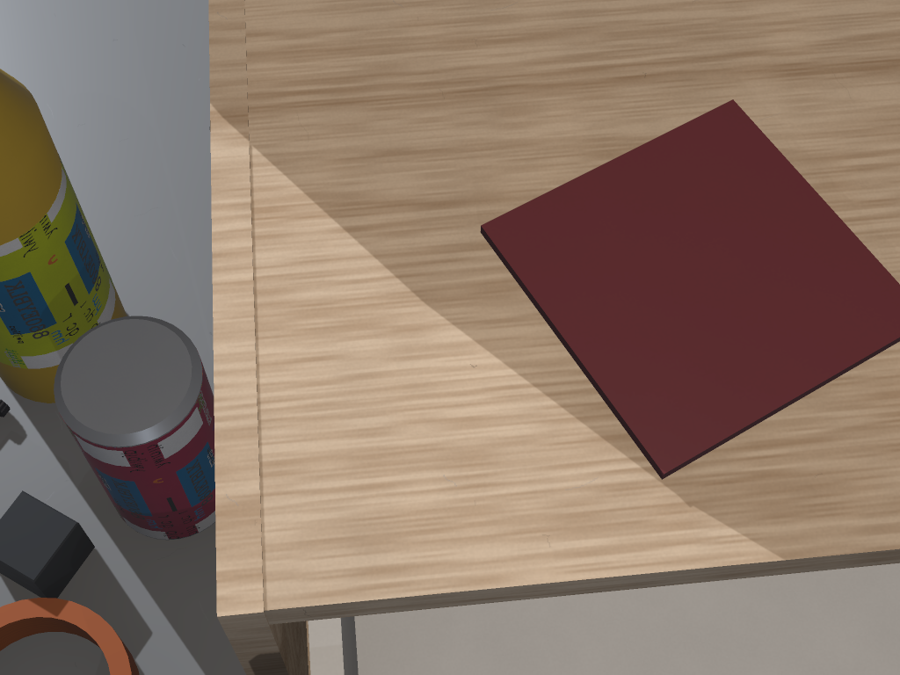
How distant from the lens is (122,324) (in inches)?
23.34

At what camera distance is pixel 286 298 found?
0.329 m

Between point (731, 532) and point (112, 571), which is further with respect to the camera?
point (112, 571)

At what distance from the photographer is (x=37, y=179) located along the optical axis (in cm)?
57.2

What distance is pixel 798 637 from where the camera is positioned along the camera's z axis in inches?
15.74

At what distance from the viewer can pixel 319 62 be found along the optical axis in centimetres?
36.7

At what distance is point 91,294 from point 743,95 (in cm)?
39.8

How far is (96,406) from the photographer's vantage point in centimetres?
57.3

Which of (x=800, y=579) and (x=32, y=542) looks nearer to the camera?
(x=800, y=579)

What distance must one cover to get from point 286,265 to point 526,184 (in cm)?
6.7

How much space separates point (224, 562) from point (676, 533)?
0.337ft

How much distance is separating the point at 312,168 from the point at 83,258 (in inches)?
12.69

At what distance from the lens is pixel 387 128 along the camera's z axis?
0.355m

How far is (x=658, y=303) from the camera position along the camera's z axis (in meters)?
0.324

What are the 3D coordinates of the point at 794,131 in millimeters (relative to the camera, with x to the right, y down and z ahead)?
(94, -56, 355)

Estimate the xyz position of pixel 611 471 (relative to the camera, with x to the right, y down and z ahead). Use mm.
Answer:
(38, 31, 306)
